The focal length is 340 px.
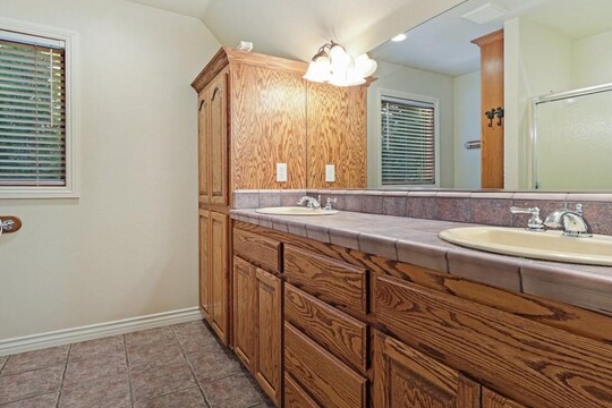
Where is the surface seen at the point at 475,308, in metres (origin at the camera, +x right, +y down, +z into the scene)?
(0.33, 0.20, 0.66)

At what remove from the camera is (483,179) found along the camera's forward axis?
1290mm

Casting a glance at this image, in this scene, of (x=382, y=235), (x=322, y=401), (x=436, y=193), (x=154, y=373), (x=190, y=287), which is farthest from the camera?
(x=190, y=287)

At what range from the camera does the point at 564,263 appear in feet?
1.87

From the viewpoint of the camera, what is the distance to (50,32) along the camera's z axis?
2210 mm

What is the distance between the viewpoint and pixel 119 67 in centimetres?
241

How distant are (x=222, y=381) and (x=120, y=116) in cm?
192

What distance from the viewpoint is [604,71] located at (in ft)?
3.16

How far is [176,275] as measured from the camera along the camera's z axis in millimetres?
2688

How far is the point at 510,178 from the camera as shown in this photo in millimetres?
1189

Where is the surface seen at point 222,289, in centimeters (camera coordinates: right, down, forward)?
(-52, 53, 211)

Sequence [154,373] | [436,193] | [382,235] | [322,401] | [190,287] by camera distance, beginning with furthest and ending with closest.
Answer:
1. [190,287]
2. [154,373]
3. [436,193]
4. [322,401]
5. [382,235]

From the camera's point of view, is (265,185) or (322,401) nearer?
(322,401)

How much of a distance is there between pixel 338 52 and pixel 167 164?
5.02 ft

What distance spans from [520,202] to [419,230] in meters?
0.36

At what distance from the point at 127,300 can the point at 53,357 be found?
0.52 m

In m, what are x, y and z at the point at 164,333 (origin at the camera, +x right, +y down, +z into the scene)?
(-1.02, 0.94, 2.48)

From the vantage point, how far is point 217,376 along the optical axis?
6.27 ft

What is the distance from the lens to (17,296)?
7.21 ft

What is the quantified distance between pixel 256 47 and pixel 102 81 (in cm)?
112

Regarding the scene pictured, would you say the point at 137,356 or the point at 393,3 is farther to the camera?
the point at 137,356

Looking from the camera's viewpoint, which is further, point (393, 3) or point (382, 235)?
point (393, 3)

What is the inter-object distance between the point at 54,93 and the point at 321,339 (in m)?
2.40
